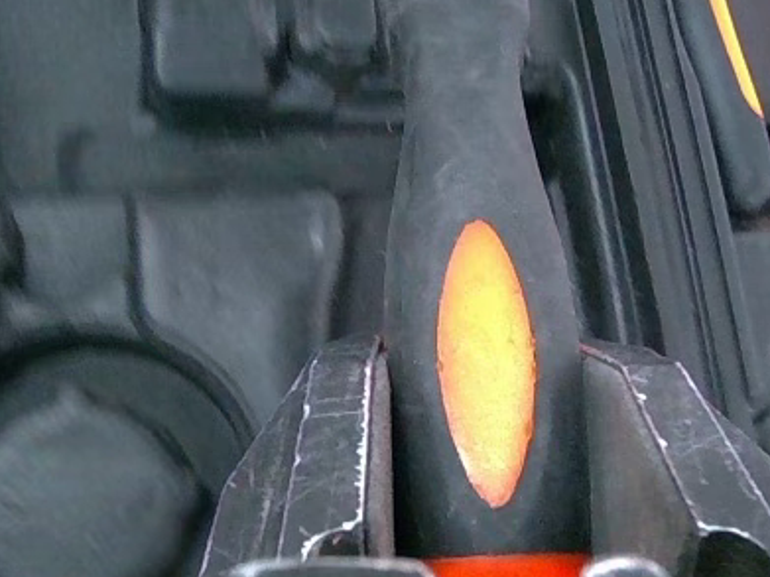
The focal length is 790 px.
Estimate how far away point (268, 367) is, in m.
0.128
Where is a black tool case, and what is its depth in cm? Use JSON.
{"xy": [103, 105], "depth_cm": 14.3}
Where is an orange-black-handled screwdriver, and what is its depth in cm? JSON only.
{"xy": [479, 294], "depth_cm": 8.6}
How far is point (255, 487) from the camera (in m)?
0.066
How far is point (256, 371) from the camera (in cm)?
12.7
